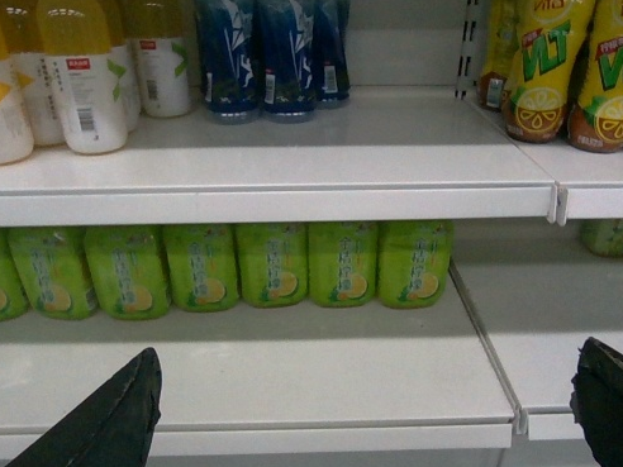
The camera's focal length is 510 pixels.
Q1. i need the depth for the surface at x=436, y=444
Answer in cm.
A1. about 58.0 centimeters

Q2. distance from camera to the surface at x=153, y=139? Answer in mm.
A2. about 613 millimeters

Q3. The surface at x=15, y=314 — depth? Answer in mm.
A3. about 730 millimeters

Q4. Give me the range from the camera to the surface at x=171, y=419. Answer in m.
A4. about 0.581 meters

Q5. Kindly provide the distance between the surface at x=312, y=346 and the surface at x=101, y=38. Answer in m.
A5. about 0.442 meters

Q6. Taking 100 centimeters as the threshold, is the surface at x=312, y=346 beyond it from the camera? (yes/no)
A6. no

